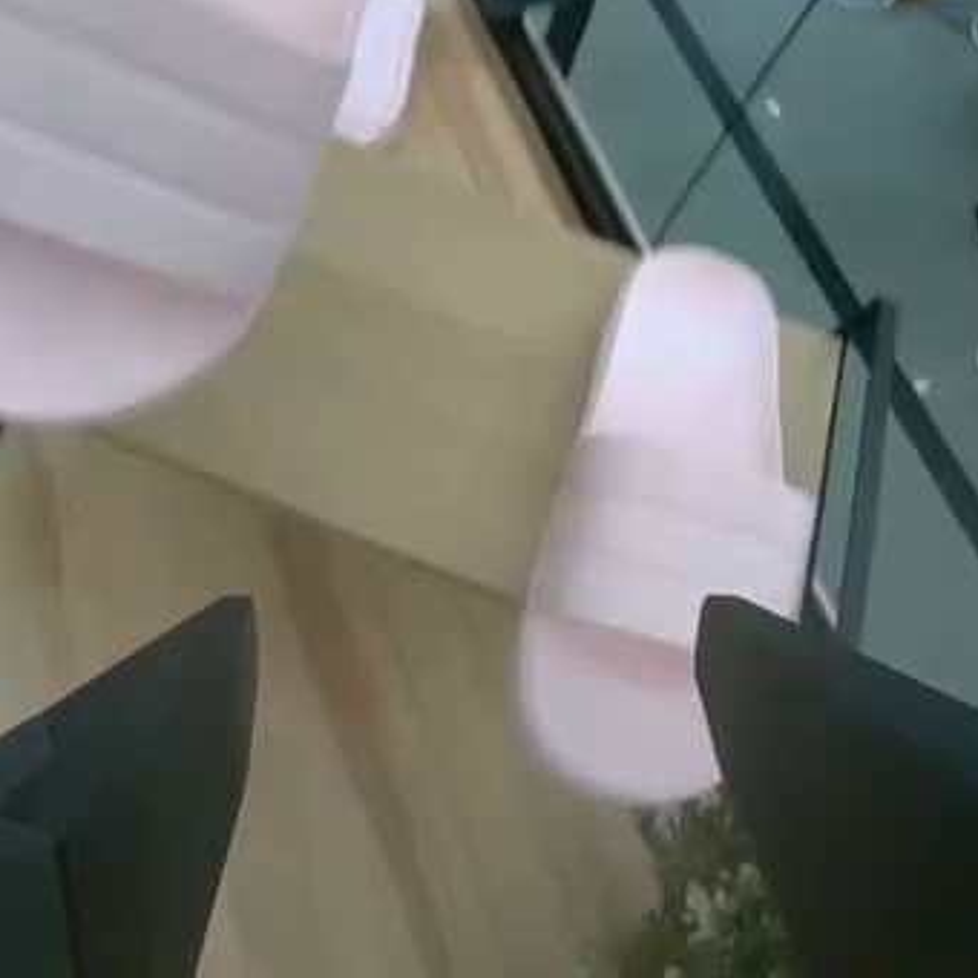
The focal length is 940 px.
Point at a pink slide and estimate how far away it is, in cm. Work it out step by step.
Pixel: (683, 527)
Edges: (562, 496), (805, 568)
Apparent size = √((805 − 562)² + (568 − 496)²) = 253 px
True size ≈ 9.1 cm
Depth = focal length × true size / apparent size = 940 × 9.1 / 253 = 33.8 cm
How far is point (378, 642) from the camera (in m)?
0.50
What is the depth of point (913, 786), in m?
0.07
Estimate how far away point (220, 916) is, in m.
0.43
